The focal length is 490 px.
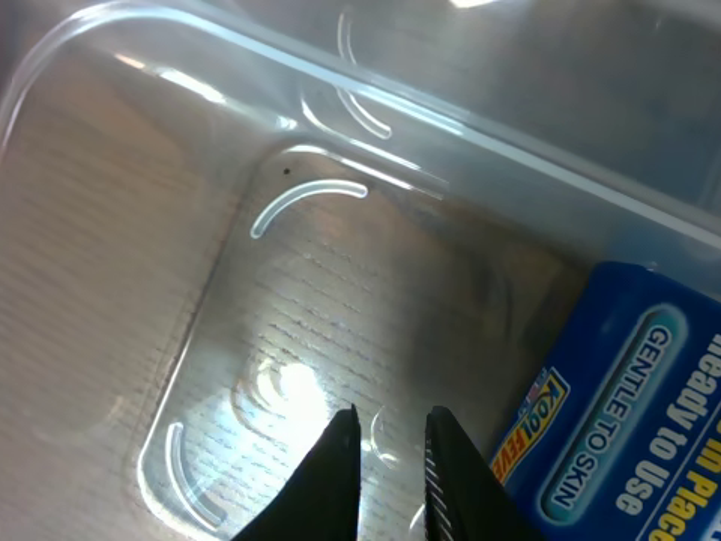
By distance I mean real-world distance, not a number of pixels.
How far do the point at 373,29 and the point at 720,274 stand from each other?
0.335 feet

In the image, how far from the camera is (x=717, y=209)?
10.8 centimetres

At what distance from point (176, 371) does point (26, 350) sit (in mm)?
44

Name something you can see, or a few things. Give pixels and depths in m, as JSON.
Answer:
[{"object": "blue box", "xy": [697, 421], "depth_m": 0.103}]

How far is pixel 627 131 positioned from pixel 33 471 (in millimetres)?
181

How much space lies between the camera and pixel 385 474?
0.13 m

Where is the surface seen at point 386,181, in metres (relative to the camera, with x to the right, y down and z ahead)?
(0.007, -0.022, 0.120)

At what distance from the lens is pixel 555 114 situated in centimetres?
11.2

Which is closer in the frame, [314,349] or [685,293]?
[685,293]

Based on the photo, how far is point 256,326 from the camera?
0.422 feet

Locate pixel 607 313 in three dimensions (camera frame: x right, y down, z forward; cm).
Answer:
(5.7, 1.0, 10.8)

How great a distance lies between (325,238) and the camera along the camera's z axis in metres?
0.12

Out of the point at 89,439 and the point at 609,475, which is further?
the point at 89,439

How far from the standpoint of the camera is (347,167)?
0.12 m

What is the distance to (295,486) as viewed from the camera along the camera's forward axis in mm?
65

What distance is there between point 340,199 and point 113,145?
2.43 inches

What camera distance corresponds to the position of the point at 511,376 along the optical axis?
120 mm
